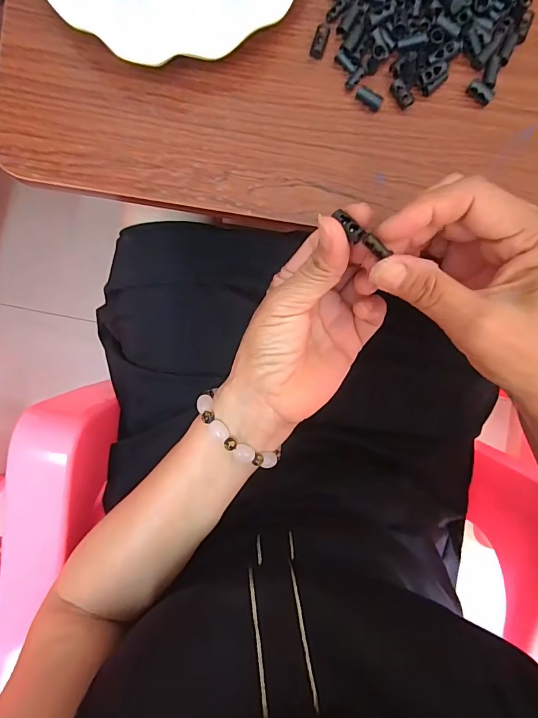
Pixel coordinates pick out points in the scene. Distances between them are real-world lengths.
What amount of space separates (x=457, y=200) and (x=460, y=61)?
6.77 inches

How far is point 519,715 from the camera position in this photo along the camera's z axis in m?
0.171

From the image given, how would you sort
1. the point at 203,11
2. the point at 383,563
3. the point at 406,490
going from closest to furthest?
1. the point at 203,11
2. the point at 383,563
3. the point at 406,490

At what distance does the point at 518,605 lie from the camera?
37.2cm

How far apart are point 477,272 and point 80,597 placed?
327 millimetres

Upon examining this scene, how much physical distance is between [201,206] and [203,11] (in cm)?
11.9

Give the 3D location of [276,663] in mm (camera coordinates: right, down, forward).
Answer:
(4, 156, 210)

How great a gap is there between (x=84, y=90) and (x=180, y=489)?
269 mm

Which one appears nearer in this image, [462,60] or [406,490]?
[462,60]

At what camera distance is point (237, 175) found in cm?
28.4

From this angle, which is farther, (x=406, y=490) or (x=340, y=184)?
(x=406, y=490)

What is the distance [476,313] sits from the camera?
0.196 m

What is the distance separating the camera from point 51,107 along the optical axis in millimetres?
272

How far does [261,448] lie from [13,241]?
687 millimetres

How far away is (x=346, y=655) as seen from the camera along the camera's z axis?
8.13 inches

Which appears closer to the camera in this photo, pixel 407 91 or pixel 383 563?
pixel 407 91

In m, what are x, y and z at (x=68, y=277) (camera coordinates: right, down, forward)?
(-0.372, -0.151, 0.765)

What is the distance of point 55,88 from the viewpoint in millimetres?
270

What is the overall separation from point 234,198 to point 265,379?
0.445ft

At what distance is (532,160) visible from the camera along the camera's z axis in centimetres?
29.2

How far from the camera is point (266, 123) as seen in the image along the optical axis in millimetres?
284

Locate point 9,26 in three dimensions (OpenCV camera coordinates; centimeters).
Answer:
(-16.8, -21.6, 26.9)

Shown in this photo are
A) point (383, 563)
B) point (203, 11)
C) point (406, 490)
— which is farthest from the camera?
point (406, 490)
